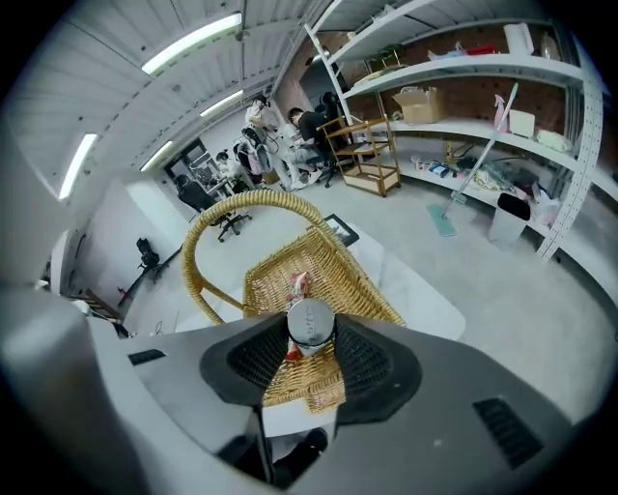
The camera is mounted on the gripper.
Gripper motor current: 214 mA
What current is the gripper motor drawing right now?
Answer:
The gripper motor is drawing 214 mA.
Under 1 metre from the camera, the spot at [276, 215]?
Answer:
No.
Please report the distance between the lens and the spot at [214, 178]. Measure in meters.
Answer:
About 2.23 metres.
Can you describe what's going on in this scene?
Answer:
The gripper is holding a round, greyish object above a woven basket with a tall handle, which sits on a white surface. Behind it is a workshop-like room with metal shelves full of assorted items, a mop leaning against them and a wooden cart. A few people are gathered near some chairs and equipment at the back.
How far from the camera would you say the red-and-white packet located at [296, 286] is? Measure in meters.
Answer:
About 0.19 metres.
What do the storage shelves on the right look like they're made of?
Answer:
They look like they're made of metal, painted a pale colour.
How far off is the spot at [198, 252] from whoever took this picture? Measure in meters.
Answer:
About 2.43 metres.
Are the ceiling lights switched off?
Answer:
No, the long ceiling lights are glowing.
